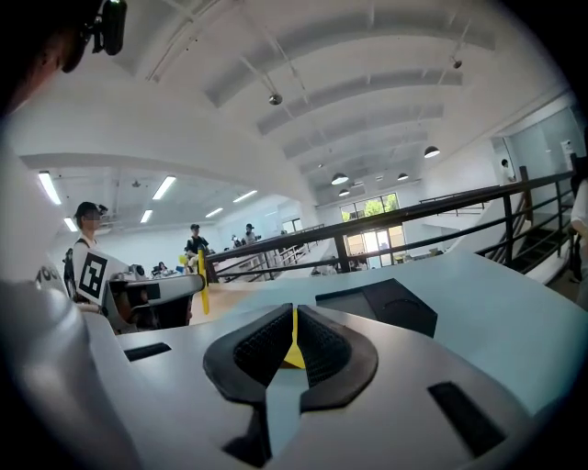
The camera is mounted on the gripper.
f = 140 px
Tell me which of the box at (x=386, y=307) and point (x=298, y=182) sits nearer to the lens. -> It looks like the box at (x=386, y=307) is nearer.
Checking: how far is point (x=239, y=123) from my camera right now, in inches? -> 88.8 inches.
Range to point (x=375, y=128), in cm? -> Approximately 309.5 centimeters.
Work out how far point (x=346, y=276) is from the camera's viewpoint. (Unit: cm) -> Looks like 69.6 centimeters.
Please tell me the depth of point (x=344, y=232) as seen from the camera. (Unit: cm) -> That's 81.7 centimeters.
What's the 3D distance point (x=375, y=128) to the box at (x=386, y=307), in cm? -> My estimate is 478.4 centimeters.
